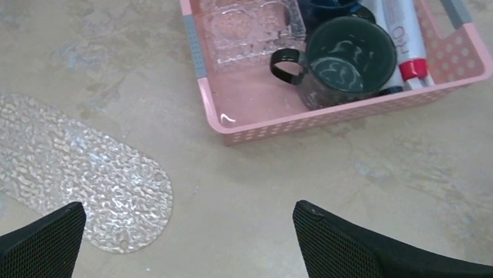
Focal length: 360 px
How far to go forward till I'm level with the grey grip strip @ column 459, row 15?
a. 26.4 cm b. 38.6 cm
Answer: a
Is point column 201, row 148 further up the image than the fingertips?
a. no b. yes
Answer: b
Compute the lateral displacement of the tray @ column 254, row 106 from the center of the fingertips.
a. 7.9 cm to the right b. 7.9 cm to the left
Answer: a
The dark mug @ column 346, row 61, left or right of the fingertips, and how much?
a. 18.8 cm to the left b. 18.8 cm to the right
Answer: b
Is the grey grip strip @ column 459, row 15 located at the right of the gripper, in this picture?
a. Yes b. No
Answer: a
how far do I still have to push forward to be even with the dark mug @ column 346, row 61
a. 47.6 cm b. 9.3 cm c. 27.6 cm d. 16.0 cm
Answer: c
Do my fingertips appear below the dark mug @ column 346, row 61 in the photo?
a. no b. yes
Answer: b
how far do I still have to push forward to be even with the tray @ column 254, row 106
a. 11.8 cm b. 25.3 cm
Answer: b
